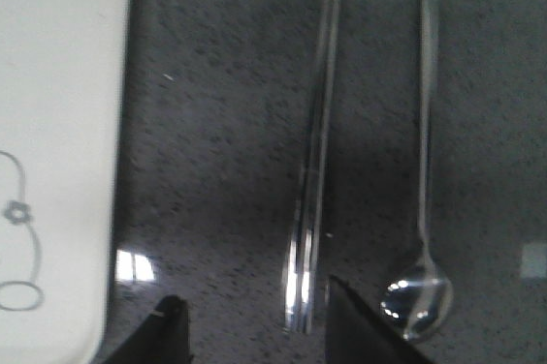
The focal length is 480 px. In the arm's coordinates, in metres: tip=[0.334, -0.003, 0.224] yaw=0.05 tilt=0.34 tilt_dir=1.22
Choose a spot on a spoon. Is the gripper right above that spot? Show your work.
Spoon: at (416, 301)
Spot straight below the gripper: (228, 255)
Offset right in the picture ~ 0.095 m
Offset up in the picture ~ -0.028 m
Picture right, in the arm's axes = (cos(yaw), sin(yaw)) = (cos(0.05), sin(0.05)) = (0.999, 0.050)
Picture up, in the arm's axes = (-sin(yaw), cos(yaw)) = (-0.050, 0.999)
Move = offset right * picture right + offset up * picture up = 0.095 * (0.999, 0.050) + (-0.028) * (-0.050, 0.999) = (0.096, -0.023) m
Goal = tip + move = (0.334, -0.003) + (0.096, -0.023) = (0.430, -0.026) m
Distance to move = sqrt(0.096**2 + (-0.023)**2) = 0.099 m
Lined up (within 0.02 m)? 0.099 >= 0.02, so no
